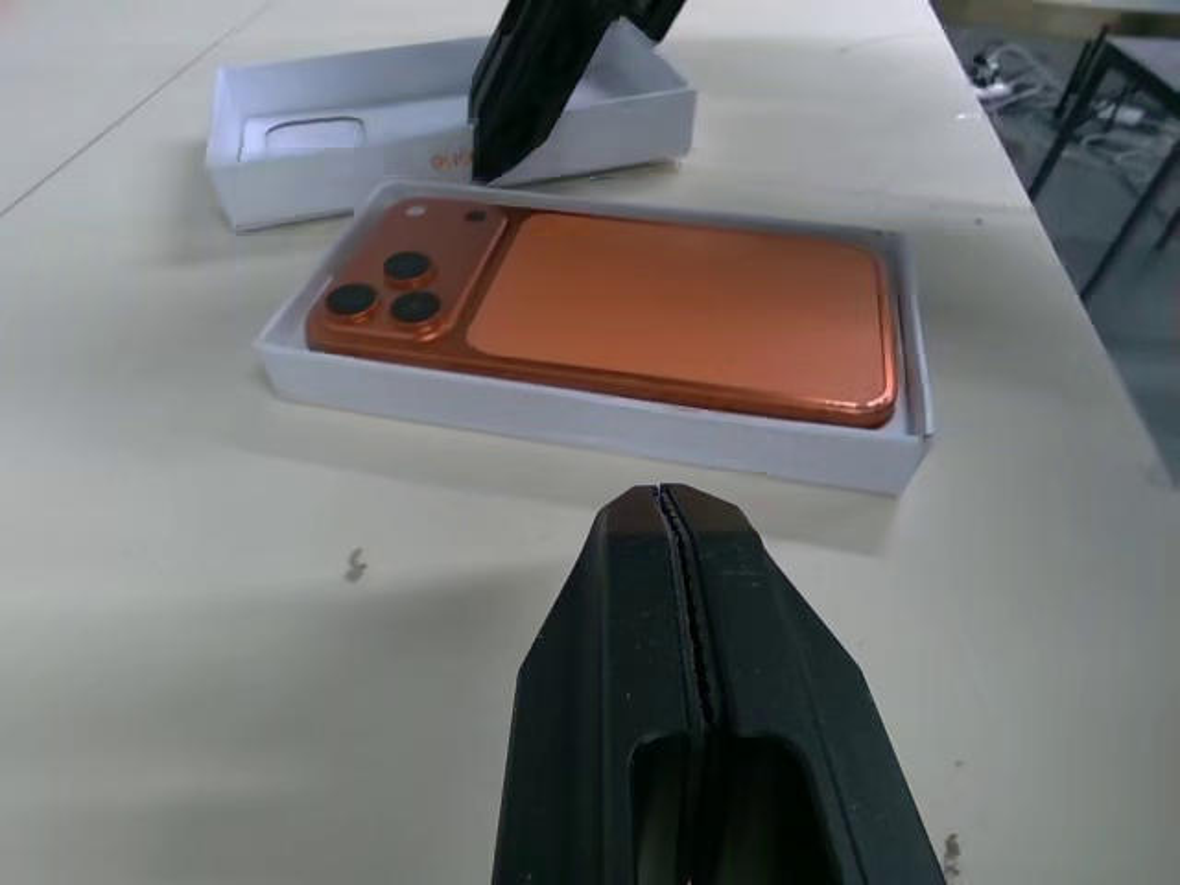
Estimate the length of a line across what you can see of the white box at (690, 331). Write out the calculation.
True size ≈ 18.5 cm
Edges: (316, 273), (926, 368)
Size in the image = √((926 − 316)² + (368 − 273)²) = 617 px
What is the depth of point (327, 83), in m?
0.331
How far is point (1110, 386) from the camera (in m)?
0.221
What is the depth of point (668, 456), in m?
0.193
